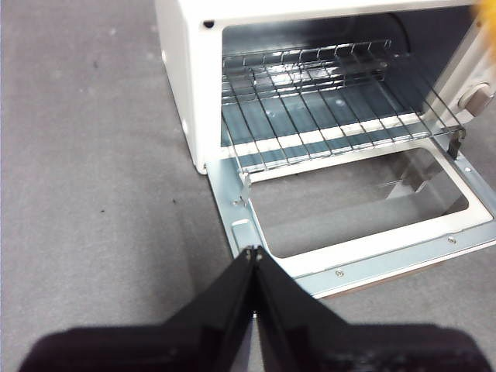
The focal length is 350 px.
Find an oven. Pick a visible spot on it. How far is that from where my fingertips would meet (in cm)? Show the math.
Where the fingertips would meet: at (256, 270), depth ≈ 12.3 cm
Oven: at (326, 111), depth ≈ 45.9 cm
Forward = object depth − fingertip depth = 45.9 − 12.3 = 33.6 cm
Right of the fingertips ≈ 9.4 cm
Down from the fingertips ≈ -12.7 cm
Total distance = √(forward² + right² + down²) = √(33.6² + 9.4² + (-12.7)²) = 37.1 cm
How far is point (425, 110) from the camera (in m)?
0.422
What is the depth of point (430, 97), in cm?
40.9
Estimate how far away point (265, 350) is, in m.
0.103
